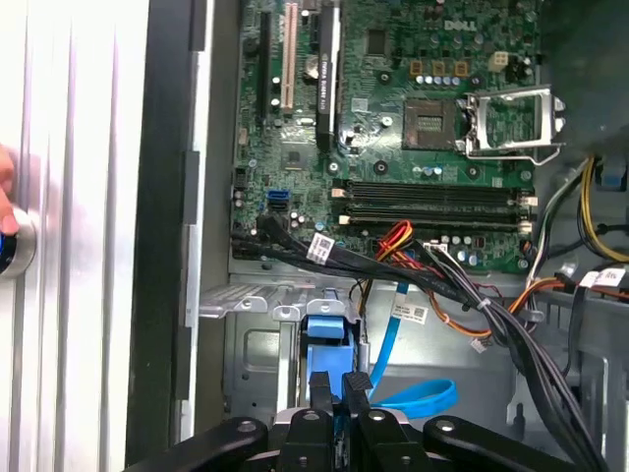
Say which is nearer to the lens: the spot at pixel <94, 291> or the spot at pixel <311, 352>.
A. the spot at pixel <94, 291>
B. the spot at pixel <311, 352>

B

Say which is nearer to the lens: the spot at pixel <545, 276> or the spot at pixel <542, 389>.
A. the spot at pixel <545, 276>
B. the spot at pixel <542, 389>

B

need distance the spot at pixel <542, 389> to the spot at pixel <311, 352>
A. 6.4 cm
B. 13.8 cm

B

